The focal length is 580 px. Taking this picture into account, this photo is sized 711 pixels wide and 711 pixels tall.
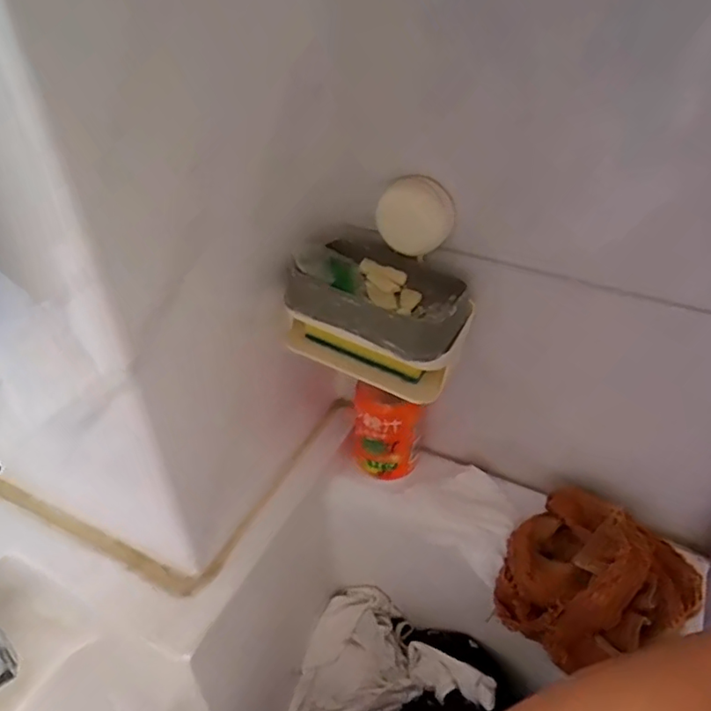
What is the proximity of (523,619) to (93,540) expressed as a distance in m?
0.36

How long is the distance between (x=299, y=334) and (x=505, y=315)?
0.541 feet

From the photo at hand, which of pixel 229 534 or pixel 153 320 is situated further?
pixel 229 534

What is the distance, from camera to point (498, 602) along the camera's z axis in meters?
0.49

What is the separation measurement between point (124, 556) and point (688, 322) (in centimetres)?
45.6

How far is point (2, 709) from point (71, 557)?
109mm

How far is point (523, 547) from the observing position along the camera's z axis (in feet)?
1.54

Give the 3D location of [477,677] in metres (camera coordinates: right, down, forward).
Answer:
(0.106, 0.279, 0.504)

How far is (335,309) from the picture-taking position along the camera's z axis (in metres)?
0.40

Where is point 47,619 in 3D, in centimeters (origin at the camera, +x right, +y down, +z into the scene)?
(-24.6, 21.0, 46.4)

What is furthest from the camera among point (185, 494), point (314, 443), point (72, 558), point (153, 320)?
point (314, 443)

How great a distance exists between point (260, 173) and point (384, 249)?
11.9cm

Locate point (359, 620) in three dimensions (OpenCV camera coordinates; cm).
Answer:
(0.4, 26.1, 57.2)

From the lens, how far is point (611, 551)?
0.44 meters

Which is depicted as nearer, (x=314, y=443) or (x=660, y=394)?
(x=660, y=394)

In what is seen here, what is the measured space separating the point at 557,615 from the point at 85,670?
14.57 inches

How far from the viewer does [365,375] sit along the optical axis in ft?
1.43

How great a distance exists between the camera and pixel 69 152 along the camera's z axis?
25.4 cm

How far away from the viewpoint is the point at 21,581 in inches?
18.67

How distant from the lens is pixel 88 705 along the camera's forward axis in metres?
0.46

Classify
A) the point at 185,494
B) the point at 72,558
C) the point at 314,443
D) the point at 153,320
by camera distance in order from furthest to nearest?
the point at 314,443
the point at 72,558
the point at 185,494
the point at 153,320

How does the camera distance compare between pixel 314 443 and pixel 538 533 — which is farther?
pixel 314 443

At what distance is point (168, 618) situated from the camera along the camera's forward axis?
43.5 centimetres
